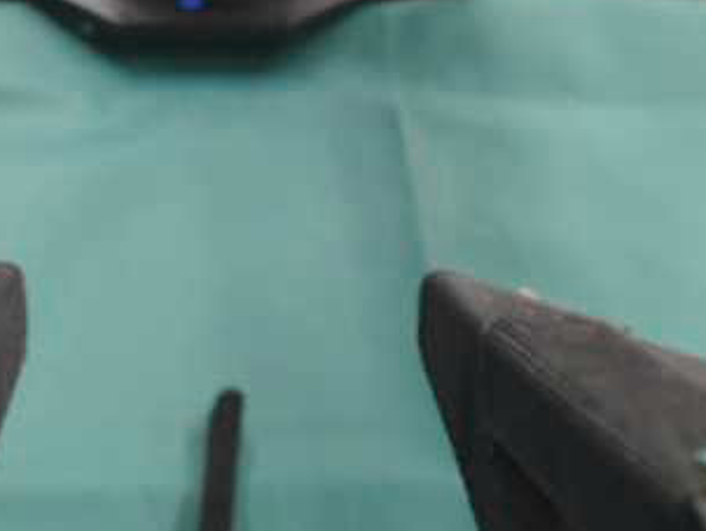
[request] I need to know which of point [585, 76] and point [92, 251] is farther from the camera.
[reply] Point [585, 76] is further.
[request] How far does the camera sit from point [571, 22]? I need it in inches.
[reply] It's roughly 29.0 inches from the lens.
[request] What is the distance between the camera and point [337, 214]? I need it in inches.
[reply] Roughly 23.8 inches.
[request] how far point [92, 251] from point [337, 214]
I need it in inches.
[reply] About 4.0 inches, straight-line.
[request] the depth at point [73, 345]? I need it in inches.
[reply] Approximately 20.6 inches.
